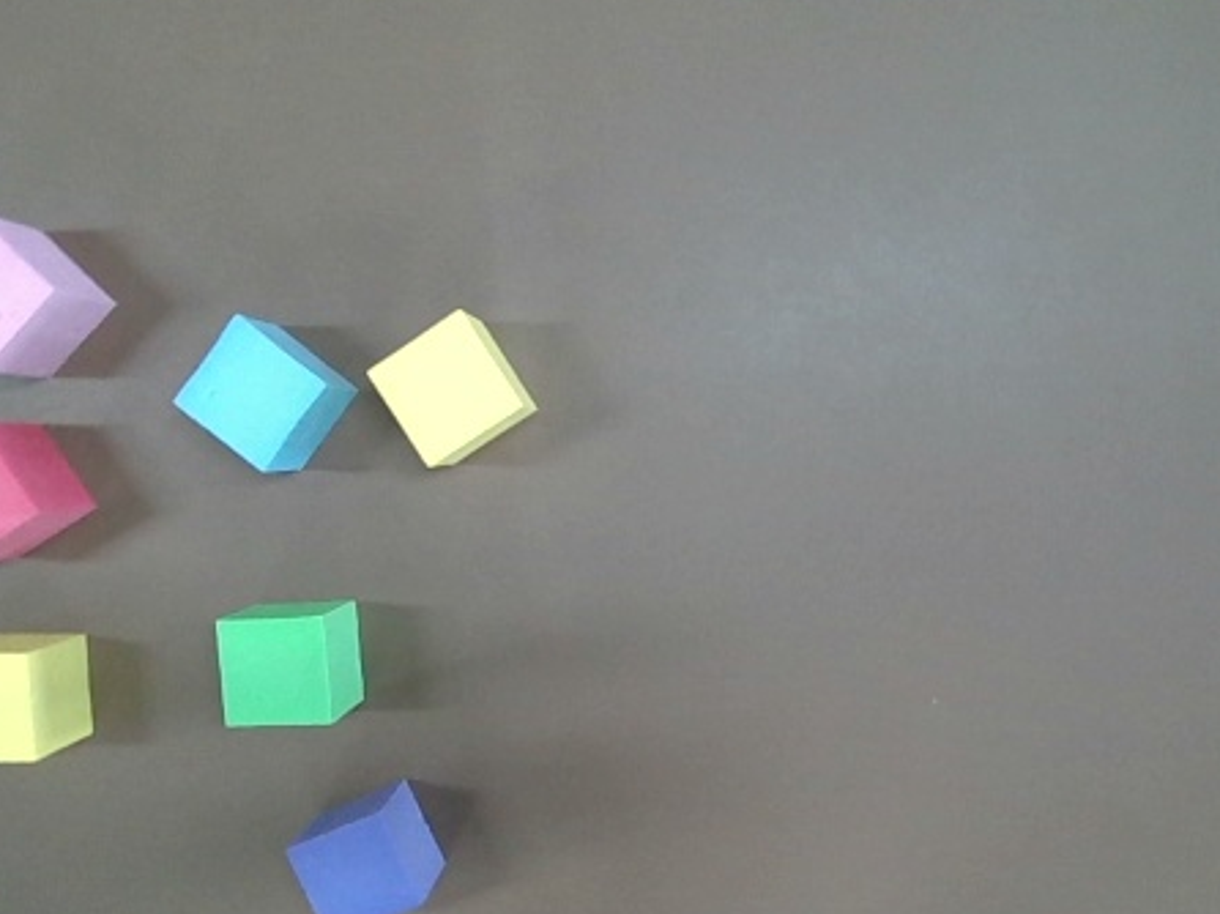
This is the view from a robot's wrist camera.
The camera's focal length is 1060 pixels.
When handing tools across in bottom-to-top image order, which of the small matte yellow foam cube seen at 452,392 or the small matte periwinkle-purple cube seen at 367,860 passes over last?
The small matte yellow foam cube
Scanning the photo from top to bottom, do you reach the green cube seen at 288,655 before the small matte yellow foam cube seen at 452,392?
No
